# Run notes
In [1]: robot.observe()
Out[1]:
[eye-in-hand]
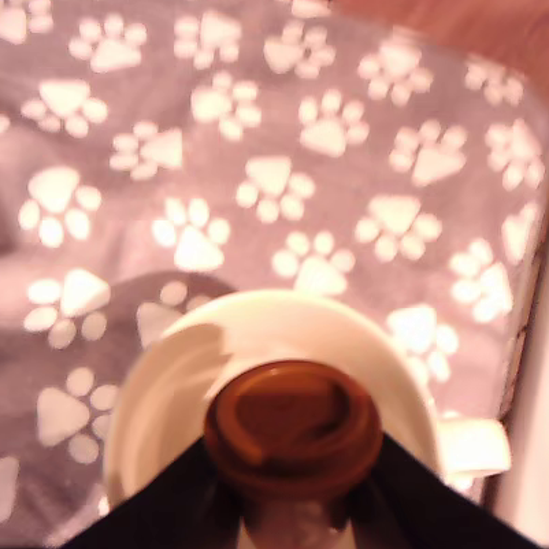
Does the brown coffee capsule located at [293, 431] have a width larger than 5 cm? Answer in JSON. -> {"result": false}
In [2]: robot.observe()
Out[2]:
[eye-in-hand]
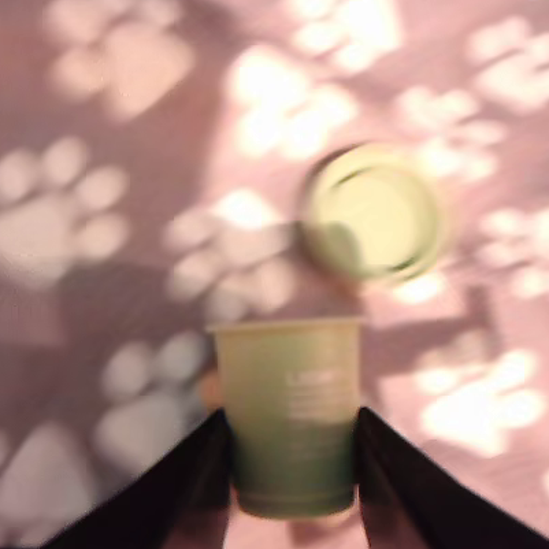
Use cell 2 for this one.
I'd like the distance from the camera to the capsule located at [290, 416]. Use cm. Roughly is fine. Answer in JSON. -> {"result_cm": 11}
